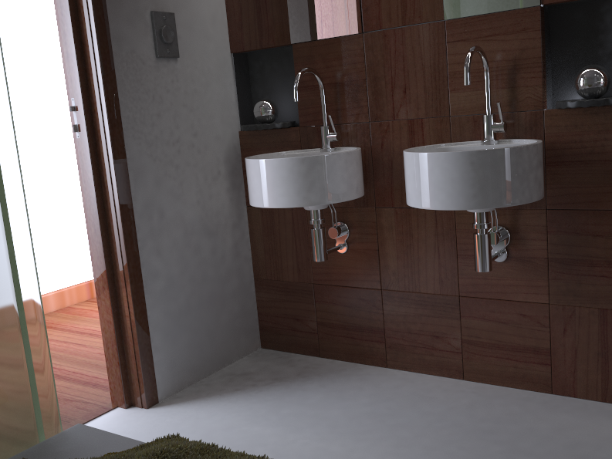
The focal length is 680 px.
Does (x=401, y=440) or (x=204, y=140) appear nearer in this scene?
(x=401, y=440)

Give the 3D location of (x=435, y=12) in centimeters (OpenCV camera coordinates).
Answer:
(43, -73, 228)

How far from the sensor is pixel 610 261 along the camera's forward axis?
2.11m

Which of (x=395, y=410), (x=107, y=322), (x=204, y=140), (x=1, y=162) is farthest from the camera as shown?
(x=204, y=140)

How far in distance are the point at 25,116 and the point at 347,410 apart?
8.41ft

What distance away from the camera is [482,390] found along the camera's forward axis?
93.8 inches

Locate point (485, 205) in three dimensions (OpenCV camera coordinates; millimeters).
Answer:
(503, -67, 1903)

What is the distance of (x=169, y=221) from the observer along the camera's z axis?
2561 mm

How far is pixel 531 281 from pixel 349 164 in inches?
28.4

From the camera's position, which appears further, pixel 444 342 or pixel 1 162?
pixel 444 342

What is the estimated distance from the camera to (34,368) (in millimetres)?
1285

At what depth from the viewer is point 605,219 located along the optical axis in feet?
6.87

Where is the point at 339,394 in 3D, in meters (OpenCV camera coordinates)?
(0.12, 0.59, 2.47)

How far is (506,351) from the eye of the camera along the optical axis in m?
2.37

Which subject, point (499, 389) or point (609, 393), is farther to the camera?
point (499, 389)

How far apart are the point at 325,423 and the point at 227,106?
1.32 meters

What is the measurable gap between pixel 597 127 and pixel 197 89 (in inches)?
57.4

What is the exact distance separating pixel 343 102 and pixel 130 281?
1008 mm

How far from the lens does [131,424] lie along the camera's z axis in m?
2.38

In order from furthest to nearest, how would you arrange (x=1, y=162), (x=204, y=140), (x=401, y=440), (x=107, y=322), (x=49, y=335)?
1. (x=49, y=335)
2. (x=204, y=140)
3. (x=107, y=322)
4. (x=401, y=440)
5. (x=1, y=162)

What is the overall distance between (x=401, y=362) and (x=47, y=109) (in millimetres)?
2547

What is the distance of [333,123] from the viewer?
2.50 meters

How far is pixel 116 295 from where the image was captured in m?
2.46
